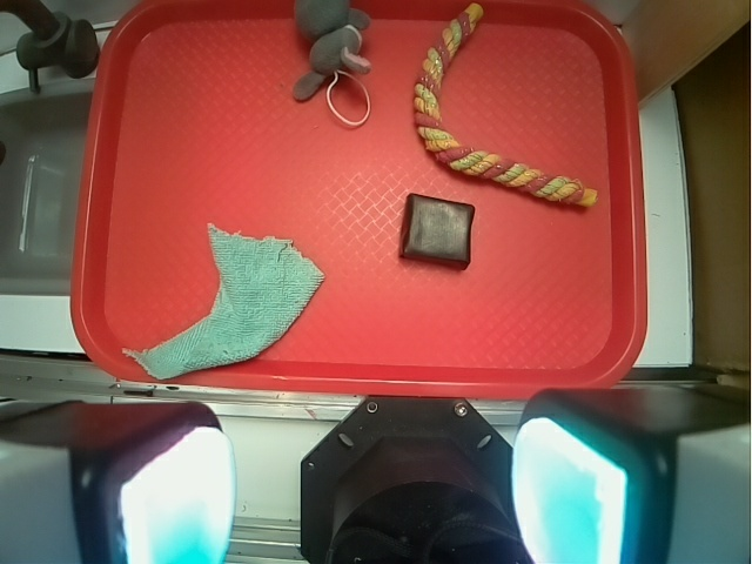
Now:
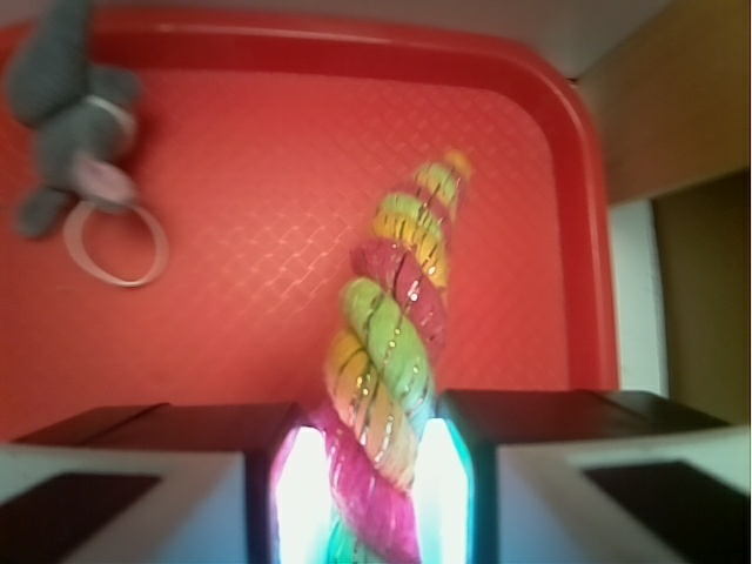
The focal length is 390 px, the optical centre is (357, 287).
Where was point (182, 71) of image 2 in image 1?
[382, 18]
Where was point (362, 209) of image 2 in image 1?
[479, 93]
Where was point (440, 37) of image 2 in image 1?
out of view
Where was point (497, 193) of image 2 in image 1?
[563, 89]
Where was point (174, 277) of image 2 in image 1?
[373, 124]
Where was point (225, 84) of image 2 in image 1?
[404, 25]
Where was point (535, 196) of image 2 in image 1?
[589, 92]
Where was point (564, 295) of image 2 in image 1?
[607, 153]
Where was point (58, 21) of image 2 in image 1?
out of view
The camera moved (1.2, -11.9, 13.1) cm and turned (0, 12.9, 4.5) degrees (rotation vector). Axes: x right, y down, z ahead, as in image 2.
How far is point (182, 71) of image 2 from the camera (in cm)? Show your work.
In image 1: (382, 18)
Lens distortion: too large to triangulate
Estimated depth ≈ 16.2 cm
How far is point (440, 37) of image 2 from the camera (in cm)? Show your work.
In image 1: out of view, so can't triangulate
Estimated depth ≈ 16.8 cm
